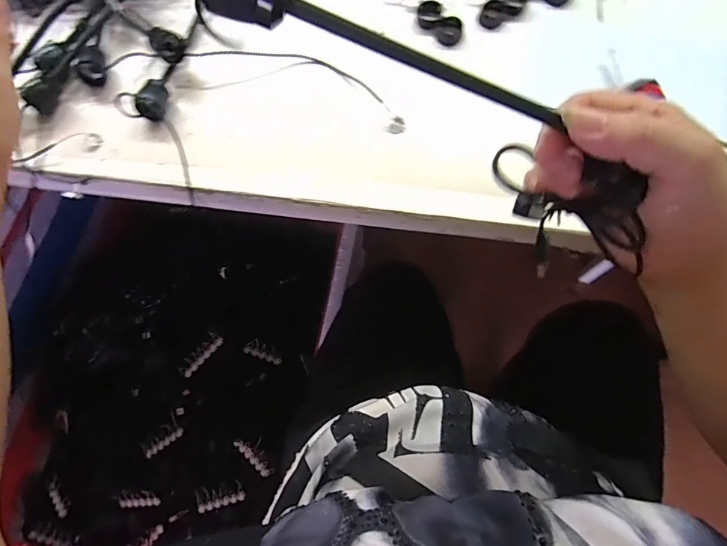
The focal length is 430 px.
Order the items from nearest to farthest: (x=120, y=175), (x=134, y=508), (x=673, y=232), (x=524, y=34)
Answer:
(x=673, y=232) → (x=120, y=175) → (x=524, y=34) → (x=134, y=508)

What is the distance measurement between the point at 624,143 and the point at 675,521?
218mm

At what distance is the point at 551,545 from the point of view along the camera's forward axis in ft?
0.759

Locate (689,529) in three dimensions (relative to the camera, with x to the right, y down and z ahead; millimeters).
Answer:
(183, 144, 240)

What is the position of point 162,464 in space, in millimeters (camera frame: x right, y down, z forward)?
(-383, 365, 794)

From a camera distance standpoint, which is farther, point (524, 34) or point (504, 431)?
point (524, 34)

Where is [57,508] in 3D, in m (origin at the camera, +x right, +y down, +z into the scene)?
(-0.609, 0.469, 0.823)

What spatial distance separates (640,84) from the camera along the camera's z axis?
380 mm

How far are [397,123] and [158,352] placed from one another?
616 millimetres

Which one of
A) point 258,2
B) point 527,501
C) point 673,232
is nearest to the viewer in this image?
point 258,2

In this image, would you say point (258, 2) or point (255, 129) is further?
point (255, 129)

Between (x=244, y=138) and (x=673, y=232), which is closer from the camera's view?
(x=673, y=232)

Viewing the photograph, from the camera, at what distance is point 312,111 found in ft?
1.379

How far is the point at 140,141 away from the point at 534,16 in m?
0.409

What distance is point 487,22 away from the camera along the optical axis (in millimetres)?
441

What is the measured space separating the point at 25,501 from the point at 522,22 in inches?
45.22

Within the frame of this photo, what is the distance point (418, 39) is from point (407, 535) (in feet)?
1.442

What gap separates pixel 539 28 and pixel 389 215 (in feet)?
0.834

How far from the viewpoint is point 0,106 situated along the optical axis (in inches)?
9.12

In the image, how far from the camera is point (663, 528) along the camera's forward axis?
243 mm

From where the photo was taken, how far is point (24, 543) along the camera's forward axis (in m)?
0.788

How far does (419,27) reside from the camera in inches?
17.40

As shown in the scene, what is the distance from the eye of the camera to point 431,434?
376mm
